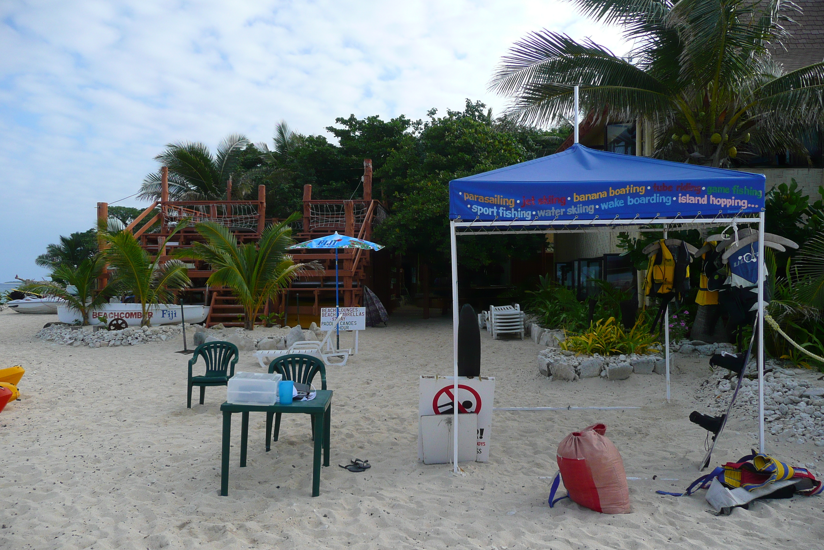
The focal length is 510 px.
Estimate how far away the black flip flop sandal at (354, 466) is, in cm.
429.7
